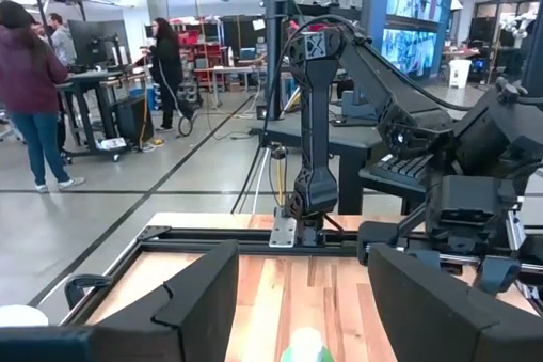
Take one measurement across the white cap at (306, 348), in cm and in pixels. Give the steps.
Actual size ≈ 2.7 cm
Edge pixels: (291, 348), (322, 348)
Size in pixels = 322 - 291 = 31 px
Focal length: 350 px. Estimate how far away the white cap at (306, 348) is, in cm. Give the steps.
Distance = focal length · actual size / size in pixels = 350 · 2.7 / 31 = 30.5 cm
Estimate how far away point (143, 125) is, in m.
4.489
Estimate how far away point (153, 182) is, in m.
3.407
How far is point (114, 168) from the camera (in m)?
3.817
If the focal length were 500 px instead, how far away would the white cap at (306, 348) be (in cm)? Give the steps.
Distance = focal length · actual size / size in pixels = 500 · 2.7 / 31 = 43.5 cm
